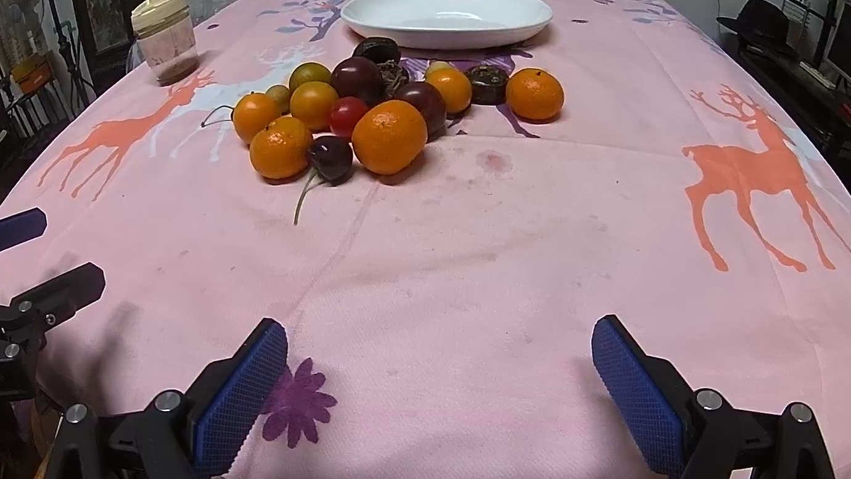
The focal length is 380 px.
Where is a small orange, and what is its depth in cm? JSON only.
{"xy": [389, 137], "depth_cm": 20.5}
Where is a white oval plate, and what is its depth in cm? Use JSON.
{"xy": [437, 14], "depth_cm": 46.8}
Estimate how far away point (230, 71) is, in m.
0.375
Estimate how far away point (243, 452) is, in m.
0.102
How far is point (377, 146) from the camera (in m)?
0.207
